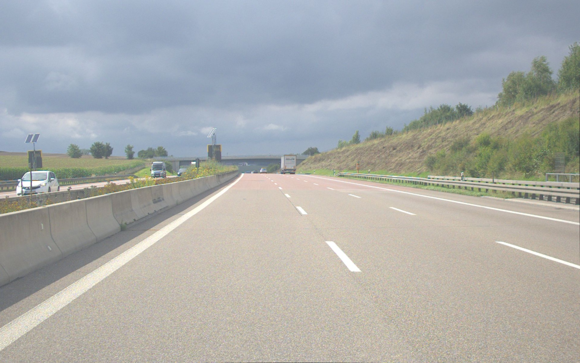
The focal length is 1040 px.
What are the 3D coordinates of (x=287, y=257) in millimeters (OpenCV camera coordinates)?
(-7, 1321, 17381)

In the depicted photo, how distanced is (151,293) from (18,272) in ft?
6.60

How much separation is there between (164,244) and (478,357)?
11803mm

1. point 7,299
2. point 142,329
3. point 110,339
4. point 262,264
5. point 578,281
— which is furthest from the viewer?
point 262,264

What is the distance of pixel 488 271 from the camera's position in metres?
15.4

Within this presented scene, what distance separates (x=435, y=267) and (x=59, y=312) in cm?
701

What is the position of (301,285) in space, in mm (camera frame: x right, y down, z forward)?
(178, 1382, 13396)

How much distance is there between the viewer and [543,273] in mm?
15306

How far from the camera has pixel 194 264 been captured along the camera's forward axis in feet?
52.2

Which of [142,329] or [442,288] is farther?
[442,288]

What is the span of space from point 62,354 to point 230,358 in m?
1.35

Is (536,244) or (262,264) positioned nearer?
(262,264)

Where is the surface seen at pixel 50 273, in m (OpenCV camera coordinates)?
(-3.28, 1.31, 14.32)

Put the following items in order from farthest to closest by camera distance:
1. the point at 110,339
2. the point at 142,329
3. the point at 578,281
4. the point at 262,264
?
the point at 262,264, the point at 578,281, the point at 142,329, the point at 110,339

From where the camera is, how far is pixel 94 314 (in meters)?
10.6

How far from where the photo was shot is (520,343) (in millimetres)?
9119

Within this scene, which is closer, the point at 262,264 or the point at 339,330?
the point at 339,330

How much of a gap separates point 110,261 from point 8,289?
12.5ft

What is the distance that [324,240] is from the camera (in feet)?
70.1

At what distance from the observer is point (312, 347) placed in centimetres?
878

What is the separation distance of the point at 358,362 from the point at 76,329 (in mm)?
2885

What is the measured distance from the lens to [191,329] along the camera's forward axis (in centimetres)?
958

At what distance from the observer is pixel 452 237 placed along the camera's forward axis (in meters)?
22.7
